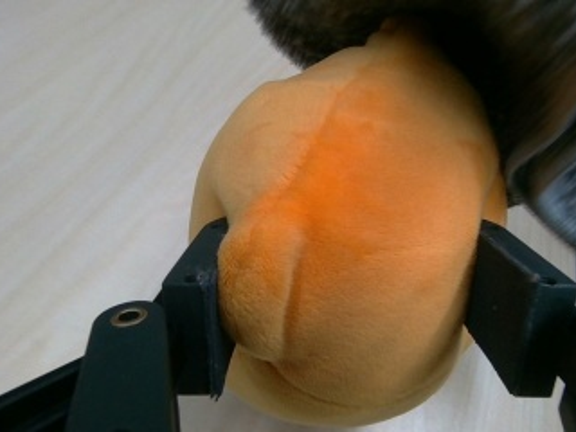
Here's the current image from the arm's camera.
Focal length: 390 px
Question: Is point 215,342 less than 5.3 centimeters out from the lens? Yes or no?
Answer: no

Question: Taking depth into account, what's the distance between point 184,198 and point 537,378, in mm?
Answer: ~217 millimeters

